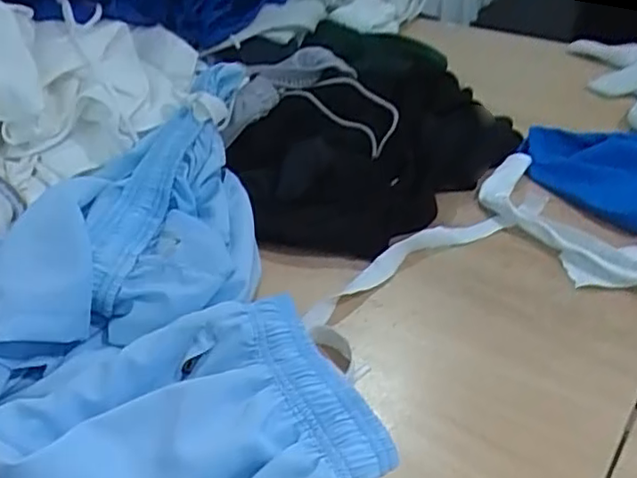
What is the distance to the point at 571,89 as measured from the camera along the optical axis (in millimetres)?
929

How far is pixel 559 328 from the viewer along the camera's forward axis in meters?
0.521

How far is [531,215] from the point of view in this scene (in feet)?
2.113

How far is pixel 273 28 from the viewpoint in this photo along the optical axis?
0.783 m

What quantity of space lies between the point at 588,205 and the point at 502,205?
3.79 inches

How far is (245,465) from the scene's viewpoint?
37.2 cm

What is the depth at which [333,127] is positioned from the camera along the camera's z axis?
2.320 ft

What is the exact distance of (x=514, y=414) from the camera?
17.74 inches

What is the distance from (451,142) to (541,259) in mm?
183

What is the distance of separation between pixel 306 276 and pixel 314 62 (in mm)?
300

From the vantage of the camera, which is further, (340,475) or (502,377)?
(502,377)

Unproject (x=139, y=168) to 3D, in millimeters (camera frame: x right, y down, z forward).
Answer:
(-177, -70, 622)

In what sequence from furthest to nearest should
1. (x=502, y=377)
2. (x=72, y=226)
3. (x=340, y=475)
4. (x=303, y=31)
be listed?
(x=303, y=31) > (x=72, y=226) > (x=502, y=377) > (x=340, y=475)

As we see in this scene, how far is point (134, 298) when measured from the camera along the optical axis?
0.503 meters

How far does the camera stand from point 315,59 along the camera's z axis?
0.765 metres

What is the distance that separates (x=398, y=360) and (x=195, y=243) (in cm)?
20.2

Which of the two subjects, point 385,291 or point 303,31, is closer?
point 385,291

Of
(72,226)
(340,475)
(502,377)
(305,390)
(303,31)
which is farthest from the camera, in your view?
(303,31)

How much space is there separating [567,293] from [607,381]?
3.98 inches

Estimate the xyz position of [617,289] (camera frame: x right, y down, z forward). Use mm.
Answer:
(266, 45, 561)

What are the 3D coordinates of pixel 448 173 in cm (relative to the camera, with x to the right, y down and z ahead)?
(14.2, -7.1, 68.7)

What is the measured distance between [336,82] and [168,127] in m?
0.223

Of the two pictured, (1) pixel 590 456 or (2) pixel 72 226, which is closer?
(1) pixel 590 456
